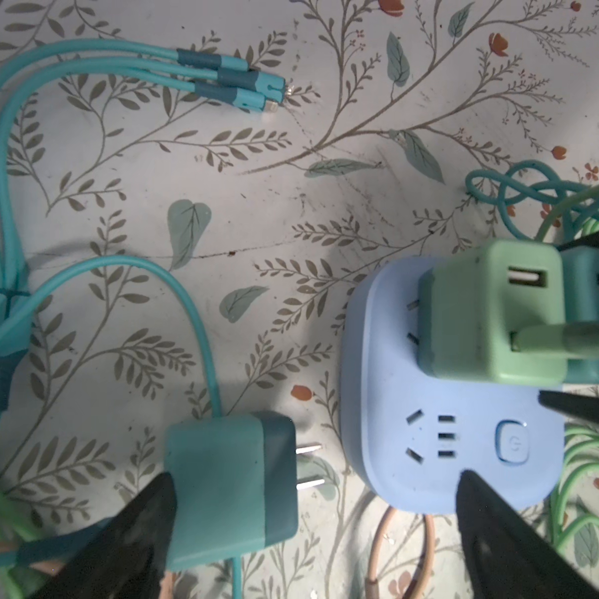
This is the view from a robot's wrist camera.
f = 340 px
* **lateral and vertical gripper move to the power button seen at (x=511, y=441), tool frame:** 8 centimetres to the right; 3 centimetres down
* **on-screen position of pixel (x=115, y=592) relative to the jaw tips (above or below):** Below
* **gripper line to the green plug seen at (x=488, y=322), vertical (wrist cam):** 4 centimetres up
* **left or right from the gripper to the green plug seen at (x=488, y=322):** Right
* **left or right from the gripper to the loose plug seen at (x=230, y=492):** Left
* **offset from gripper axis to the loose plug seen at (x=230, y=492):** 3 centimetres to the left; 2 centimetres down
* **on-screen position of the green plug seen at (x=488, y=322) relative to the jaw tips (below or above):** Above
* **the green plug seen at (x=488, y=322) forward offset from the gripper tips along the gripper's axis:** 2 centimetres
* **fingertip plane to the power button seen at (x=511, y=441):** 4 centimetres
